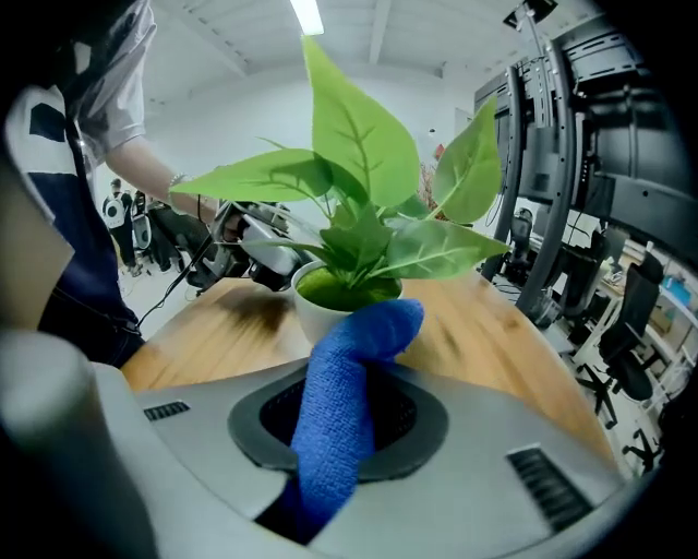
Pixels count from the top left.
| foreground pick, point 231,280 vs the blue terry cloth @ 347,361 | the blue terry cloth @ 347,361 |
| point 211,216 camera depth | 185 millimetres |
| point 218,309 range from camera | 212 millimetres |
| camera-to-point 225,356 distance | 147 millimetres |
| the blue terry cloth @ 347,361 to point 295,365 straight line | 26 millimetres |
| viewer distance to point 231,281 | 290 millimetres |
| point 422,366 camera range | 157 millimetres |
